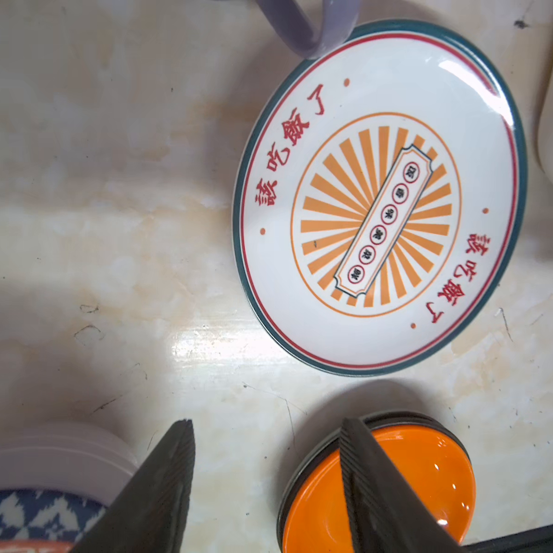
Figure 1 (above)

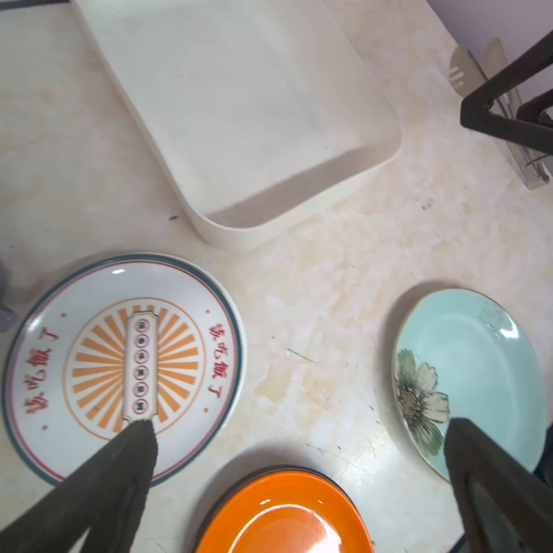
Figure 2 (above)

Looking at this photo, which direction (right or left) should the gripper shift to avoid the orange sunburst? right
